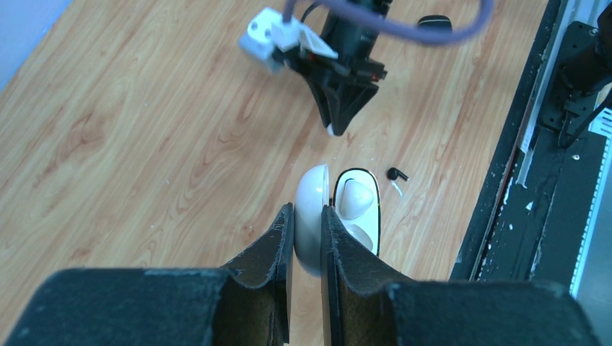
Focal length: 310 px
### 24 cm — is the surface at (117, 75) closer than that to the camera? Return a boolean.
false

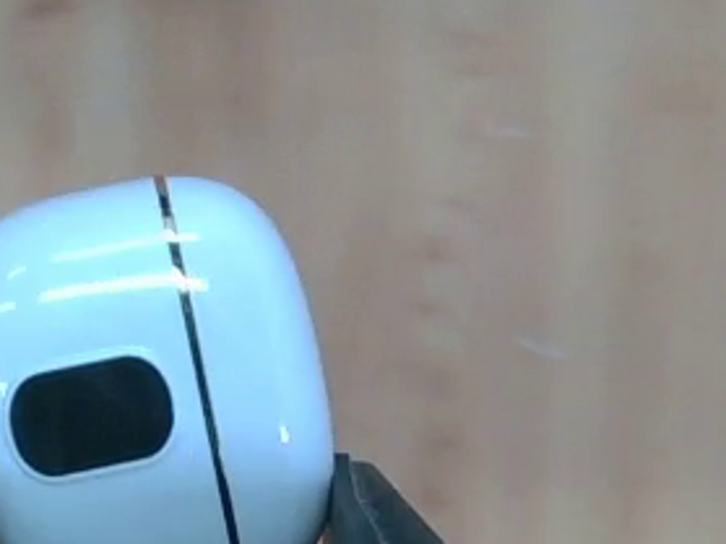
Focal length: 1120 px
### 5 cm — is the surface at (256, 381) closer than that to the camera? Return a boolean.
false

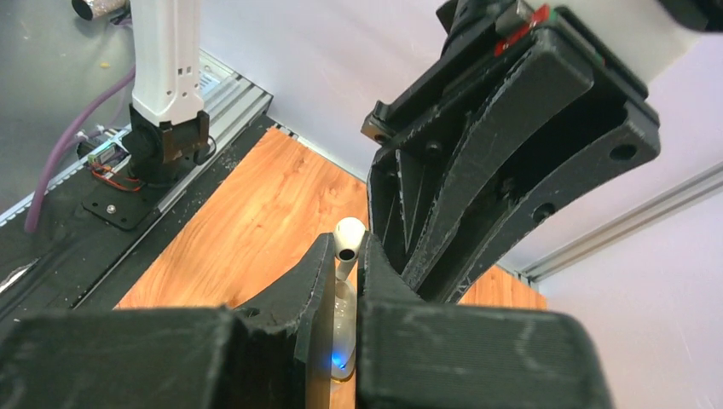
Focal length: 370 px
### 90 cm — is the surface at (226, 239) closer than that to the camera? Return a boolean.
true

